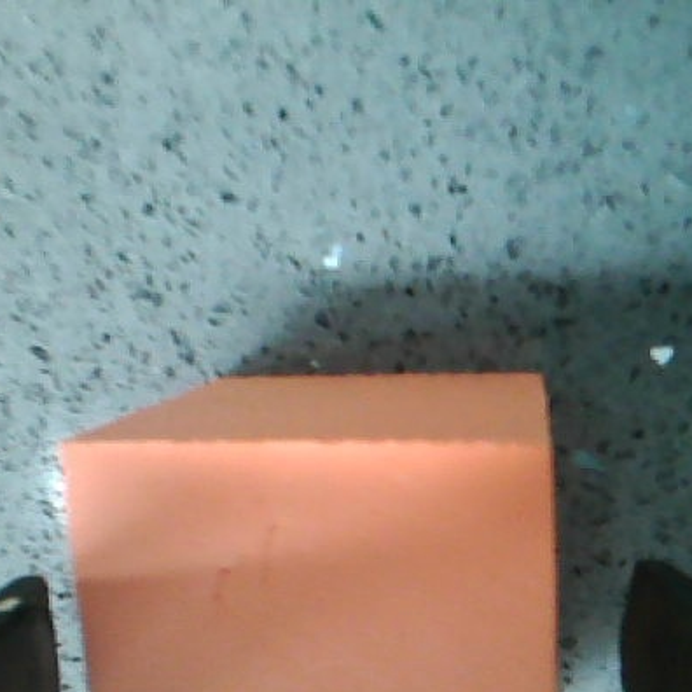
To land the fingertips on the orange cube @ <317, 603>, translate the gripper 0.005m to the left, 0.012m up and 0.011m back.
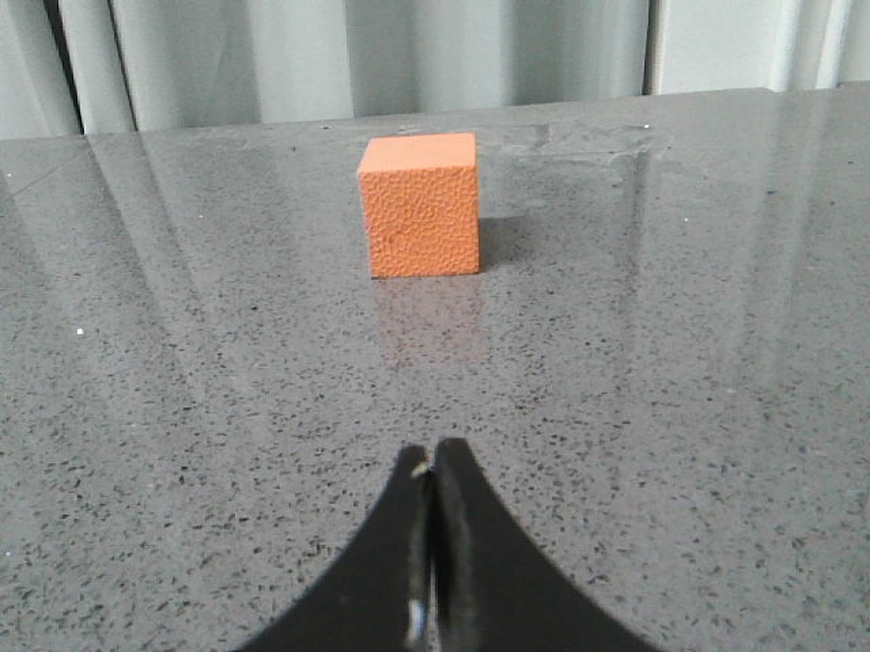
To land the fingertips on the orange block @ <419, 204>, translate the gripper 0.010m to the left, 0.002m up and 0.237m forward.
